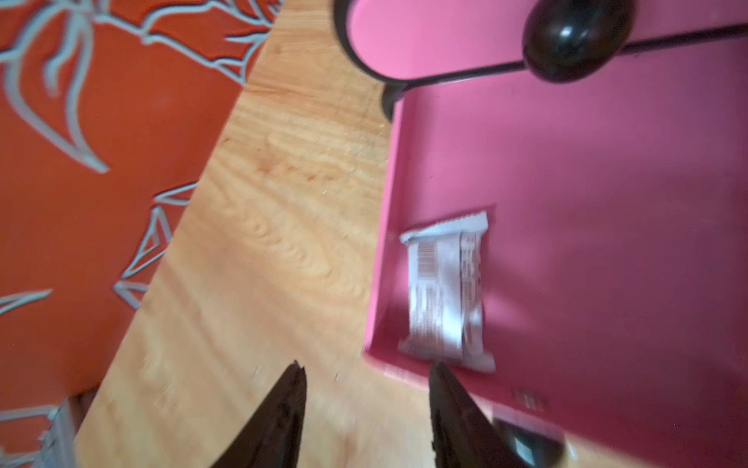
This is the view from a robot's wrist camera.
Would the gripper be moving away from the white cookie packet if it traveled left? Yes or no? Yes
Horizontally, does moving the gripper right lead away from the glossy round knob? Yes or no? No
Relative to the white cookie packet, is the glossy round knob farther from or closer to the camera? Closer
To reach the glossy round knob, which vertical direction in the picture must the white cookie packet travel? Up
